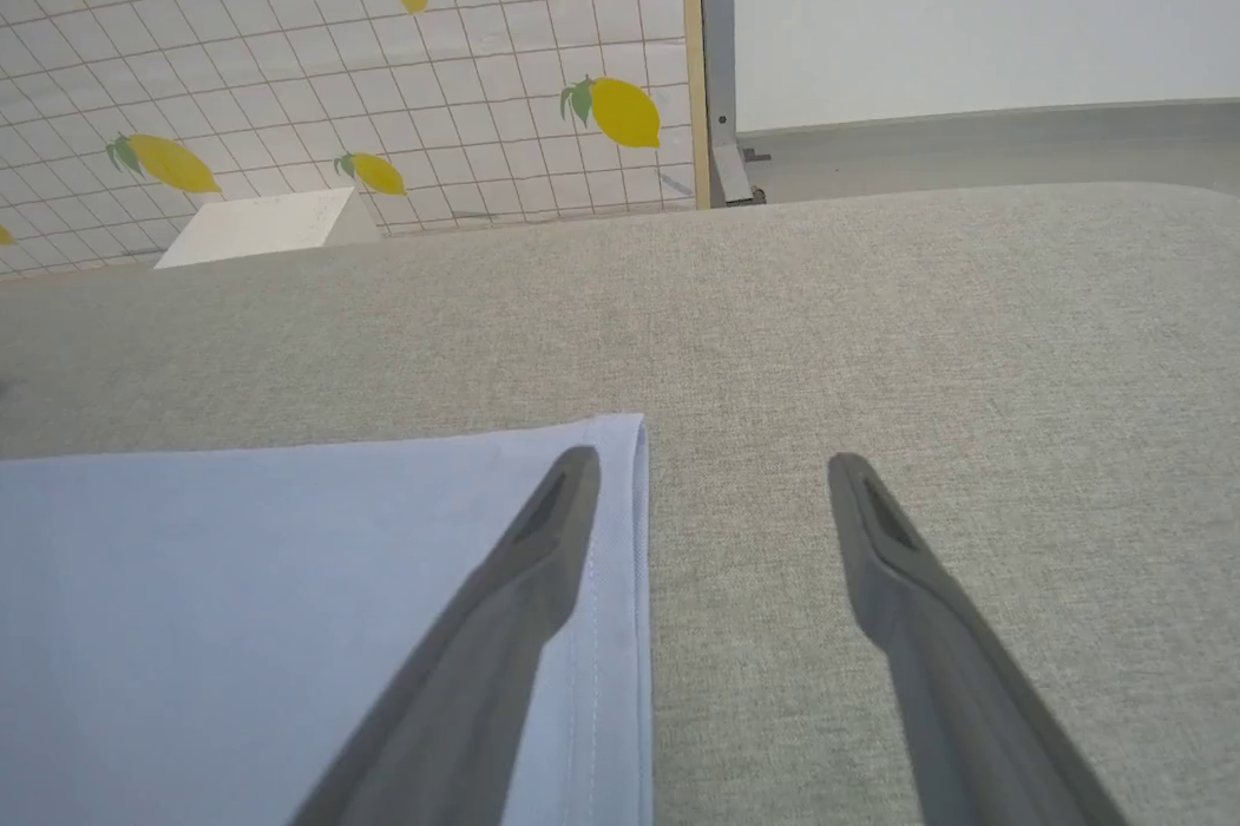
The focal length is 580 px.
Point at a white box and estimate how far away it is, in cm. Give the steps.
Pixel: (256, 224)
Endpoints: (178, 236), (368, 212)
Span in pixels = sqrt((368 - 178)**2 + (236 - 212)**2) = 192 px
Actual span ~ 22.0 cm
Depth = focal length * actual span / span in pixels = 580 * 22.0 / 192 = 66.5 cm
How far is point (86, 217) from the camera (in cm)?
70.0
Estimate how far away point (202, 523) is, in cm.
18.6
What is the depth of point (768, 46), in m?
0.74
